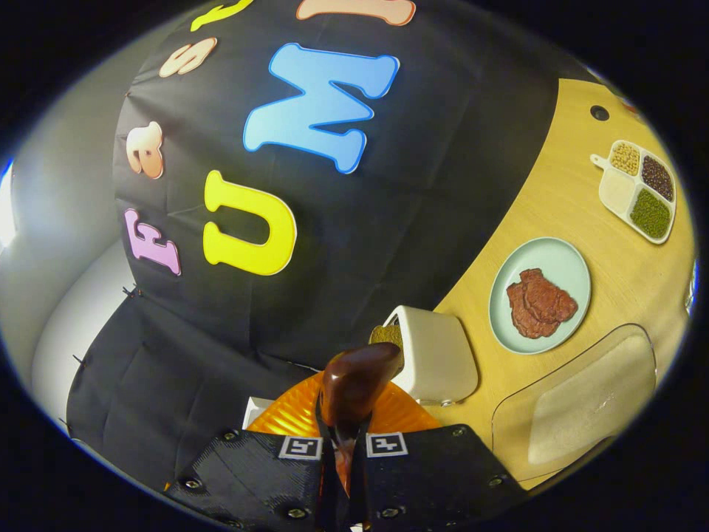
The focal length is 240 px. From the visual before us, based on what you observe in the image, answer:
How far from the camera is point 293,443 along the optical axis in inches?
2.28

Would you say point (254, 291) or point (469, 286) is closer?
point (469, 286)

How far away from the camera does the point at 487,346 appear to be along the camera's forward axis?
40.1 centimetres

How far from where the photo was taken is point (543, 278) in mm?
306

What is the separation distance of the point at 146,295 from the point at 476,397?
143.1 centimetres

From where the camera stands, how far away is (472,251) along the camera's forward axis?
0.534 meters

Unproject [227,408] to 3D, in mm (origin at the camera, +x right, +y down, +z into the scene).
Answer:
(-621, 807, 859)

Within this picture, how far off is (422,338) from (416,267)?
0.235 meters

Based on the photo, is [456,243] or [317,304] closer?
[456,243]

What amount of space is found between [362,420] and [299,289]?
0.618 metres

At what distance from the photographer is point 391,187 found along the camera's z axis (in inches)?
18.65

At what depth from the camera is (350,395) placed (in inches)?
3.02

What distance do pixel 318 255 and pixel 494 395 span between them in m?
0.544

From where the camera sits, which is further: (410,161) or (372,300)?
(372,300)

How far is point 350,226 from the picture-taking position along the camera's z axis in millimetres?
546

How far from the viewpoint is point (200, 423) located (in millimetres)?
725

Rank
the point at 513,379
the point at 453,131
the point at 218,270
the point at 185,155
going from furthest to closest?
the point at 218,270, the point at 185,155, the point at 453,131, the point at 513,379

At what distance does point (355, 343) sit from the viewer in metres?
0.772

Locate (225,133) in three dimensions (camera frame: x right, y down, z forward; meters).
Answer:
(-0.311, -0.377, 0.437)

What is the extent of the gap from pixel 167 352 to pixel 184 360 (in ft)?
0.363

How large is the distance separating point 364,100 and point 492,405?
69.6cm

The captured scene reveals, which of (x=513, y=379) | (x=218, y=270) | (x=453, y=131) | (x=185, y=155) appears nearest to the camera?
(x=513, y=379)

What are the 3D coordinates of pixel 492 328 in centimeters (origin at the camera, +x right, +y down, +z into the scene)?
(25.2, 12.6, 36.6)
